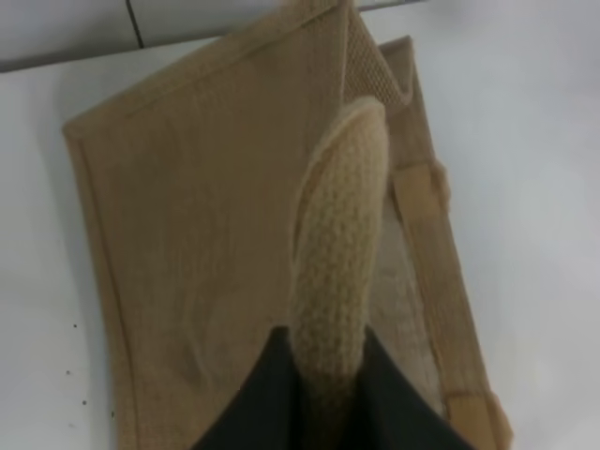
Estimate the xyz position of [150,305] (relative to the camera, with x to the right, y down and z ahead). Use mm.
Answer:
(-113, 56, 416)

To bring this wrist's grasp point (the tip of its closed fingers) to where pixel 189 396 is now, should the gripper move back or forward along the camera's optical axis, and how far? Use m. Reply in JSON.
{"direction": "forward", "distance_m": 0.277}

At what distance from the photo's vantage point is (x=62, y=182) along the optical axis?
0.470 metres

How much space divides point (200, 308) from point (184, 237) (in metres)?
0.052

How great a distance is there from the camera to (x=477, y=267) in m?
0.441

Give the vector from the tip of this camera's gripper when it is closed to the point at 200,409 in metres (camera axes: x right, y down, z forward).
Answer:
(-0.077, 0.095, 0.274)

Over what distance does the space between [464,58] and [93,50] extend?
0.321 meters

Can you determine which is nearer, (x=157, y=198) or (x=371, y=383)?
(x=371, y=383)

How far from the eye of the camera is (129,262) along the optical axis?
42.3cm

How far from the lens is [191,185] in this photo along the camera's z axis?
0.400m

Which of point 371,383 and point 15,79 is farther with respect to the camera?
point 15,79

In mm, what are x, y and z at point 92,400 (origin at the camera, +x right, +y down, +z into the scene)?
(-165, 133, 445)

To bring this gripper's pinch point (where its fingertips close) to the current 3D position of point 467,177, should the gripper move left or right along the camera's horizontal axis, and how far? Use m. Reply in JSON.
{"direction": "right", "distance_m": 0.124}

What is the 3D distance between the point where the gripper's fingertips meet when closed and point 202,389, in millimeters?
296

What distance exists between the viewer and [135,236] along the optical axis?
421 mm

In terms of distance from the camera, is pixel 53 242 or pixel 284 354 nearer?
pixel 284 354

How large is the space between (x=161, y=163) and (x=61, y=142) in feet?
0.401

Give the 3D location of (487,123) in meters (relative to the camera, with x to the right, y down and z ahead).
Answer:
(0.147, -0.085, 0.461)

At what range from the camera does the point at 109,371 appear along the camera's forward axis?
0.449m

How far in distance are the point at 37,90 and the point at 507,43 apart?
1.292 ft

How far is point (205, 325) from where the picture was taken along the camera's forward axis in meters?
0.398

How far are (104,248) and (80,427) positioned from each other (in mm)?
139

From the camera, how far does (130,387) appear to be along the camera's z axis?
0.418 metres

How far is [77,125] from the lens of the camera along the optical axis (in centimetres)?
43.7

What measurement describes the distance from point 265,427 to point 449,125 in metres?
0.407
